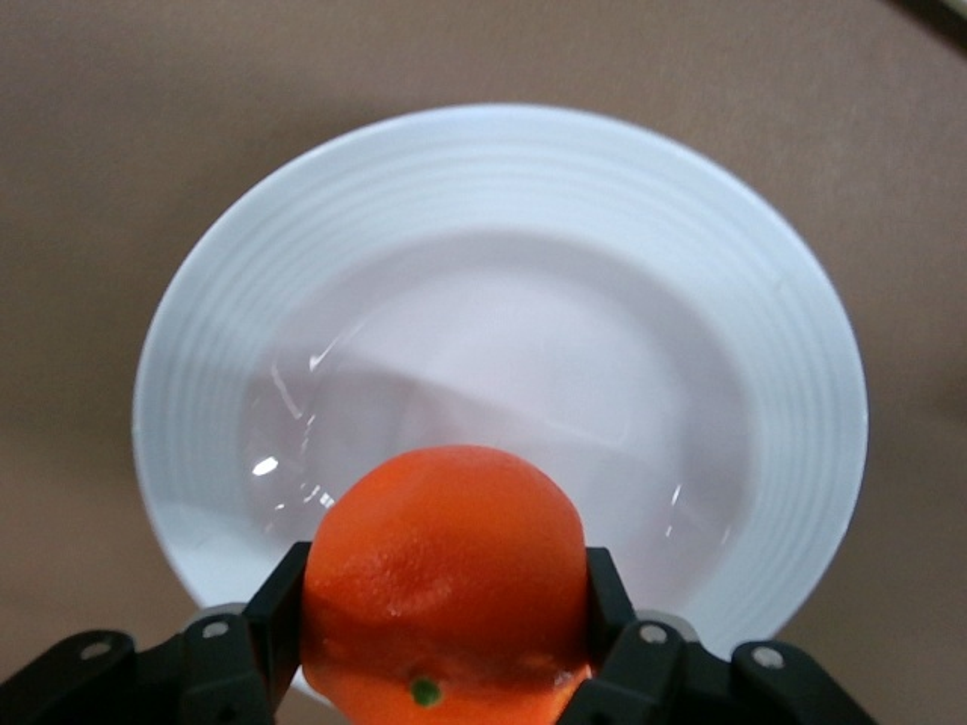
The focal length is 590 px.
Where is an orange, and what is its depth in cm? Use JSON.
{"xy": [444, 589], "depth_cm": 12.2}
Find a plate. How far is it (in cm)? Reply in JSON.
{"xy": [541, 283], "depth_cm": 17.2}
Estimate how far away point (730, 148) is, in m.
0.167
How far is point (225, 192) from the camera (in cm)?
17.6
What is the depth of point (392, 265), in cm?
16.8
